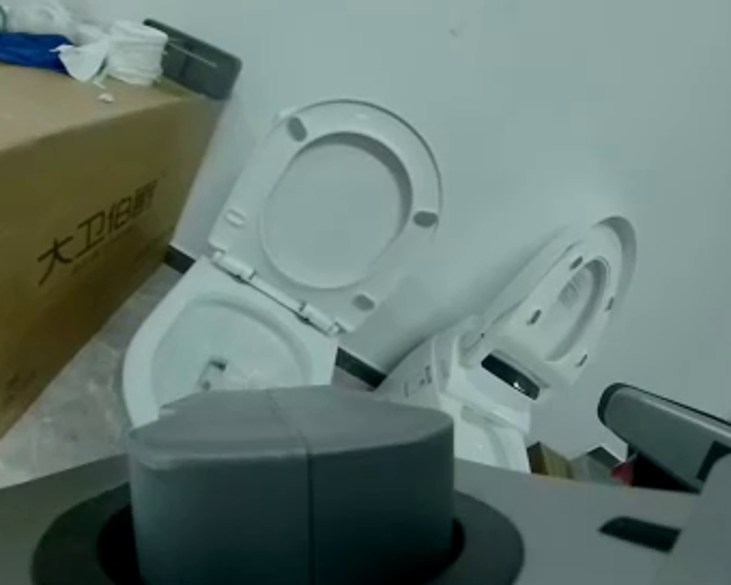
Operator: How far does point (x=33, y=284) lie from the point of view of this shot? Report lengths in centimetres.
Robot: Estimated at 32.7cm.
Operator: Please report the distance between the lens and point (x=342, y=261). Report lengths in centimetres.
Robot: About 63.1cm from the camera.
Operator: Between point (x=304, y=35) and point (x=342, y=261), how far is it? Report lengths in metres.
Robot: ~0.542m
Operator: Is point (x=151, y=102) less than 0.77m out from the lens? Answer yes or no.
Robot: yes
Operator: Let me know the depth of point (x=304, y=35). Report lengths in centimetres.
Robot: Its depth is about 62.6cm.
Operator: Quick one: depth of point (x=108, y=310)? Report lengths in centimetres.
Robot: 69.9cm from the camera.
